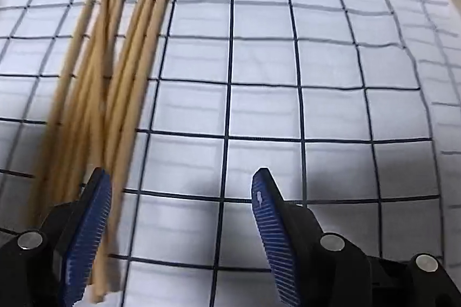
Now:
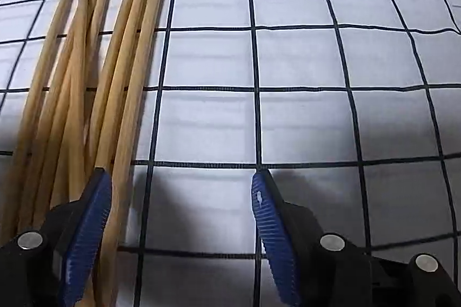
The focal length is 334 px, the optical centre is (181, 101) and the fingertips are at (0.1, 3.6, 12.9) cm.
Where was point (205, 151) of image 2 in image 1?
[190, 129]
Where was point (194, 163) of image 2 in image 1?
[181, 137]
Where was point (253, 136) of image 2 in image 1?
[224, 120]
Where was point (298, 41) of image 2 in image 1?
[265, 50]
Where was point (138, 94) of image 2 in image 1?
[142, 83]
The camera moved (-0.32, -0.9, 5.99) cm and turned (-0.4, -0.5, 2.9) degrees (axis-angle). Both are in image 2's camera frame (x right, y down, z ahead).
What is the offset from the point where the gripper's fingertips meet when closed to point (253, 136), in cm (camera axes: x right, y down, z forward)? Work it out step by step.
Same point in image 1: (224, 120)
Lens distortion: small
With the camera's turn undone = (224, 120) rotated by (0.4, 0.5, -2.9) degrees = (228, 115)
Disparity in x = 228 - 253 = -25 px
Pixels from centre = 228 - 181 = 47 px
Depth = (focal length · move right - pixels from centre · move ahead) / disparity = (334 · (-0.32) - 47 · 5.99) / (-25) = (-106.88 - 281.53) / (-25) = -388.41 / (-25) = 15.5 cm
Right of the camera = (x - centre x) · depth / focal length = (253 - 181) · 15.5 / 334 = 3.3 cm
Down from the camera = (y - centre y) · depth / focal length = (136 - 101) · 15.5 / 334 = 1.6 cm
Offset = (right, down, depth) - fingertips = (3.3, 1.6, 15.5) - (0.1, 3.6, 12.9) = (3.2, -2.0, 2.6) cm
Would the fingertips close on that exact spot? no
